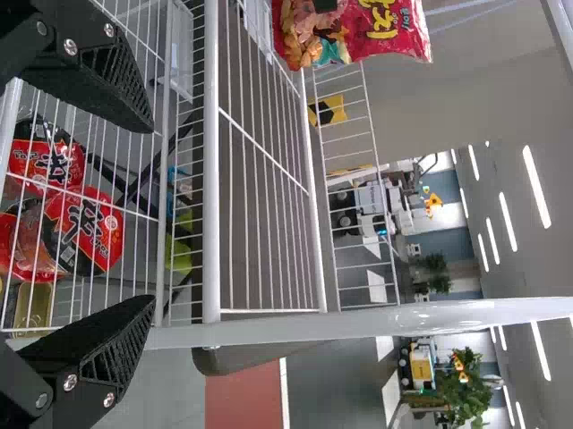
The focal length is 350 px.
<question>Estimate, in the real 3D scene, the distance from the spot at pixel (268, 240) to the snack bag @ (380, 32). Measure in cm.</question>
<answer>33.1cm</answer>
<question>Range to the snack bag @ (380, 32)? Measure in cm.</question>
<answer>47.4cm</answer>
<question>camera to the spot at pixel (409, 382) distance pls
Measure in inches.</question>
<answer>286.0in</answer>
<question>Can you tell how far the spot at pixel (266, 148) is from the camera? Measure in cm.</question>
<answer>39.4cm</answer>
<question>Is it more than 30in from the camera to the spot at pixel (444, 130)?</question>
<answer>yes</answer>
